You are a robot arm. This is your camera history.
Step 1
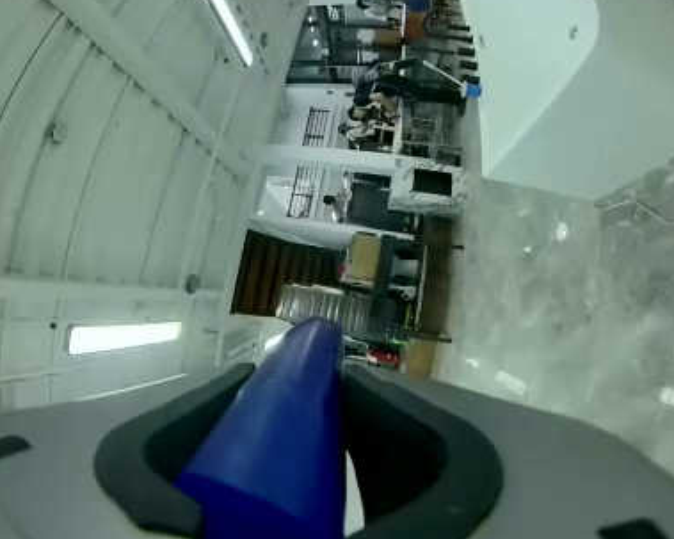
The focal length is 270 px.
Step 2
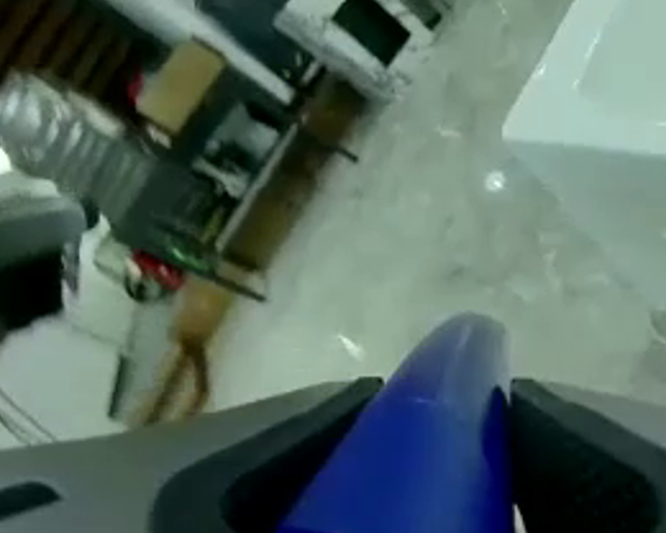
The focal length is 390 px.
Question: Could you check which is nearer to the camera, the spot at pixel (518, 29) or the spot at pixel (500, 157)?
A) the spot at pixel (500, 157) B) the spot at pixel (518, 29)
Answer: A

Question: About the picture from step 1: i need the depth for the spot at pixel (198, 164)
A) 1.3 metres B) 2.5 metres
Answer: B

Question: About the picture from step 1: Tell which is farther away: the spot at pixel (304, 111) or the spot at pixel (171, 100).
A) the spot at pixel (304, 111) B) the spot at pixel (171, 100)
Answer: A

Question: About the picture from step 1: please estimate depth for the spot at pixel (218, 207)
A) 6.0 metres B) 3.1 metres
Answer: B

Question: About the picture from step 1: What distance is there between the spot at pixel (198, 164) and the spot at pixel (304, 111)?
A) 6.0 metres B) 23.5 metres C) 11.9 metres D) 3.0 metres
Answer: D

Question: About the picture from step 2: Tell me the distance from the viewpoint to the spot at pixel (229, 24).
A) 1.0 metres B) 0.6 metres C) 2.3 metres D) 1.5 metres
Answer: C

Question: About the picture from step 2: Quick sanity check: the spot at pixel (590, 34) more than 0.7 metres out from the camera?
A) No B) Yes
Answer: A

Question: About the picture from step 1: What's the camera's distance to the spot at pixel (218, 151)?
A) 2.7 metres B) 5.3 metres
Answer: A

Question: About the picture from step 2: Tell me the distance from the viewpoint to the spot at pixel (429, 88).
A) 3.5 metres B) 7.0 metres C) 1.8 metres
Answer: C

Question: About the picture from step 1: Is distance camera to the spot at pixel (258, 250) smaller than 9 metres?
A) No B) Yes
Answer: B

